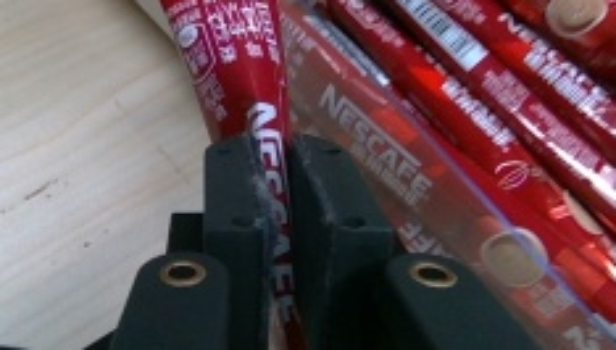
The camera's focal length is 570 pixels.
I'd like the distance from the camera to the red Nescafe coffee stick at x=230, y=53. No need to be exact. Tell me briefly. Depth: 10 centimeters.
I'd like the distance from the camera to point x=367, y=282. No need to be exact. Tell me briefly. Depth: 8 centimeters.
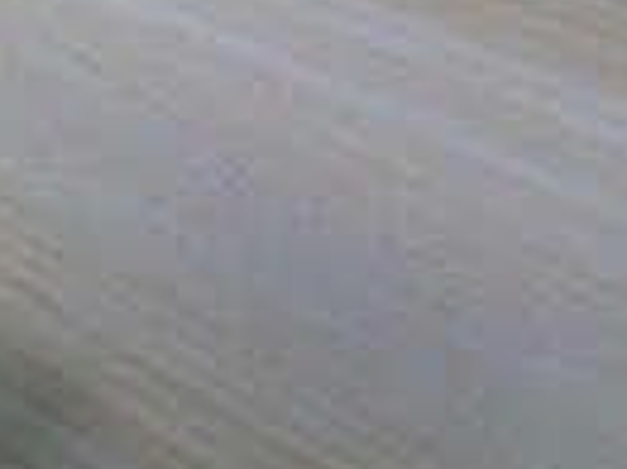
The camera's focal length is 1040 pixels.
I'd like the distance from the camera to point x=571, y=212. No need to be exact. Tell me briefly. Depth: 11 centimeters.
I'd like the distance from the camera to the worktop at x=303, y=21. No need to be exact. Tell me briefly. Depth: 13 centimeters.
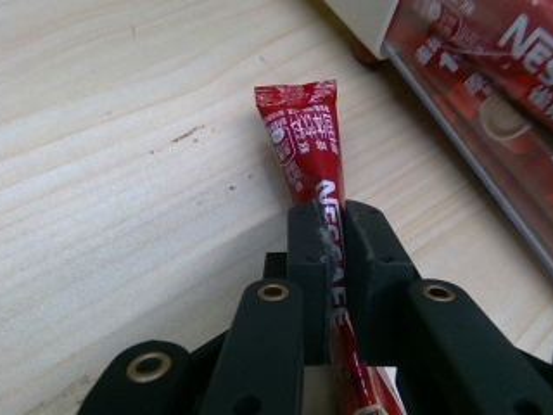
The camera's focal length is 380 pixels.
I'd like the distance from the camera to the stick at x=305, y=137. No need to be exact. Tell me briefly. Depth: 10 centimeters.
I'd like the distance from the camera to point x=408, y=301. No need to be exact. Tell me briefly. Depth: 7 centimeters.
